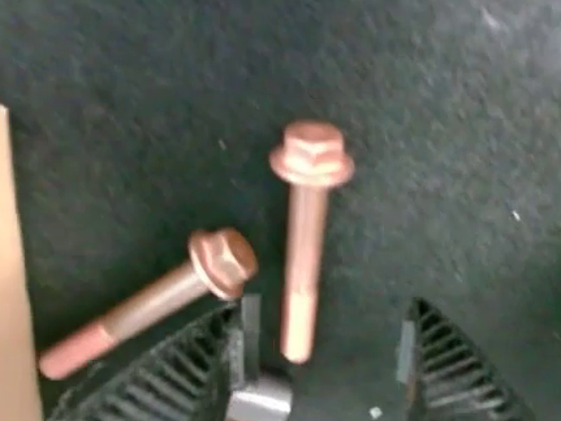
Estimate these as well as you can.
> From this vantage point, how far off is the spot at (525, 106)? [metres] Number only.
0.151
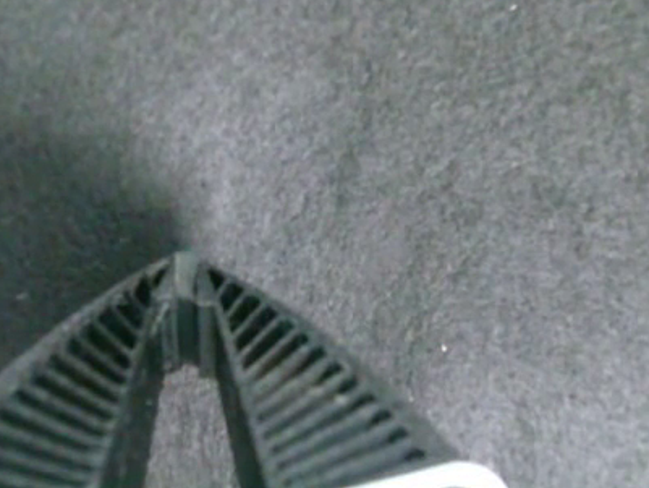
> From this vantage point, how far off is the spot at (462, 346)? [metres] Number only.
0.151
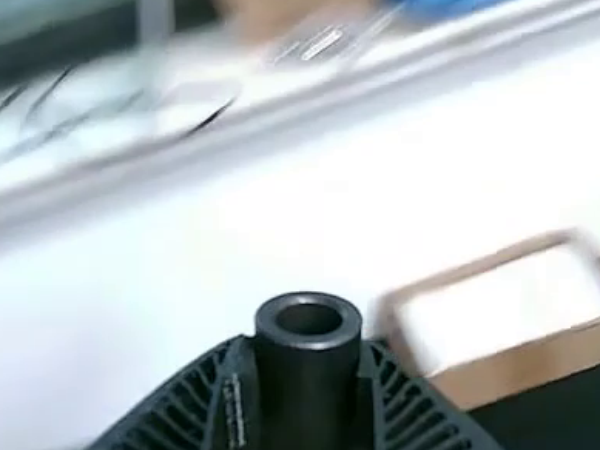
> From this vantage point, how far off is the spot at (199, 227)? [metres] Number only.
0.544
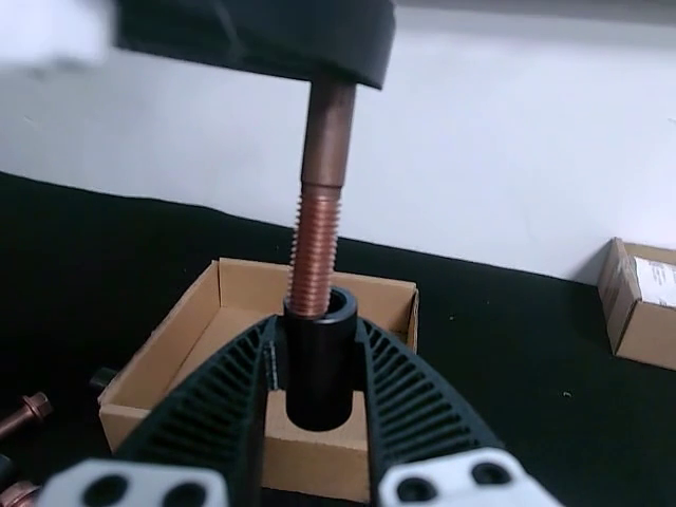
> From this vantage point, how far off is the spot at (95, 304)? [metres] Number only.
0.383
